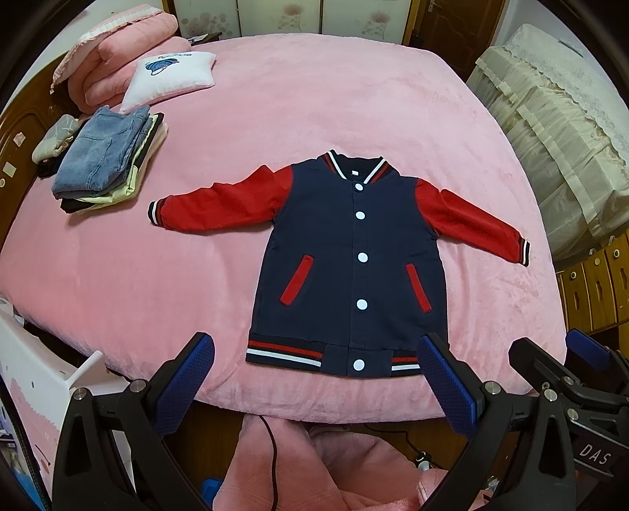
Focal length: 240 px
which one closer to camera, the surface at (405, 229) or the surface at (276, 74)? Answer: The surface at (405, 229)
Estimate how far the surface at (405, 229) lies from the surface at (305, 372) in the physical scene. Answer: 259 mm
How far is the surface at (501, 185) from me, looking through this camera? Answer: 425 mm
Depth-wise, which is further back, the surface at (359, 342) or the surface at (361, 218)? Answer: The surface at (361, 218)
